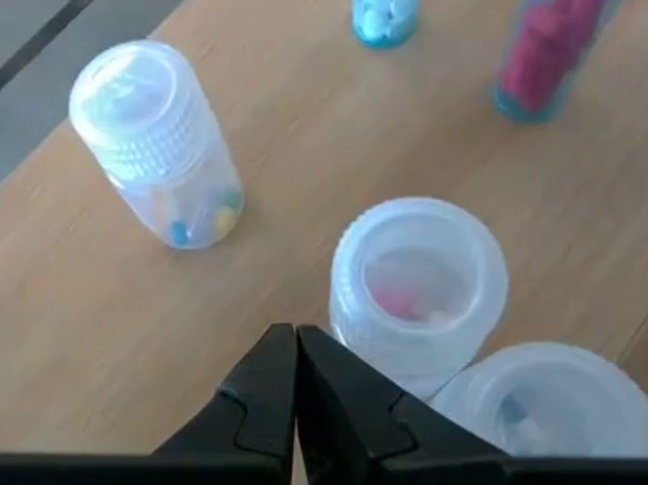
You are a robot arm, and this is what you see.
the white cap at (140, 108) vs the light blue bottle at (384, 15) nearer:
The white cap
width (the white cap at (140, 108)):
3.1 cm
